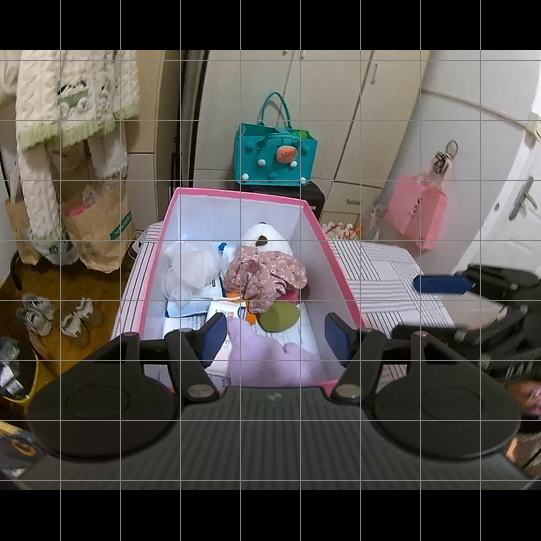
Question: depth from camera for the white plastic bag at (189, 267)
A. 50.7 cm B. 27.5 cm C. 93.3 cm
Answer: B

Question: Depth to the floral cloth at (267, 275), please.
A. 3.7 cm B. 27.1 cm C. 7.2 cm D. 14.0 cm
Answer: B

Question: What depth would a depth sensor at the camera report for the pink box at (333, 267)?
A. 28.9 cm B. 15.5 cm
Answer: A

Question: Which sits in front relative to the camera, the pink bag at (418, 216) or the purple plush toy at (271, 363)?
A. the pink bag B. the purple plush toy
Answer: B

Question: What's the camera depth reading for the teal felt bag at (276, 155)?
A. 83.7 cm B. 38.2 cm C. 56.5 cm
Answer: A

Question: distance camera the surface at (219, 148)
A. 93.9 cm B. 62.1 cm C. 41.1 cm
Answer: A

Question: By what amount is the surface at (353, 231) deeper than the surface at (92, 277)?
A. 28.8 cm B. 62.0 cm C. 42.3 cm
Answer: A

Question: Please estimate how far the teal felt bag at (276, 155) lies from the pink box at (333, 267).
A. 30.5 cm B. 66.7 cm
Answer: B

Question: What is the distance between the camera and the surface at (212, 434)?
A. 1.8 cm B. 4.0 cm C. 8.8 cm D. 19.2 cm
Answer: B

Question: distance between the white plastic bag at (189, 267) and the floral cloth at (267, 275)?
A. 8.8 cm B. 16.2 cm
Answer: A

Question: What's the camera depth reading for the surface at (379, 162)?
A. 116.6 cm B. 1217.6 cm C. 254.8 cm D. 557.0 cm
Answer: A

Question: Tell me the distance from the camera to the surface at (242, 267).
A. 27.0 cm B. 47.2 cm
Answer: A

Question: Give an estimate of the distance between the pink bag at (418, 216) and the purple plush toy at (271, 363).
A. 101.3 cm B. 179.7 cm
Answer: A

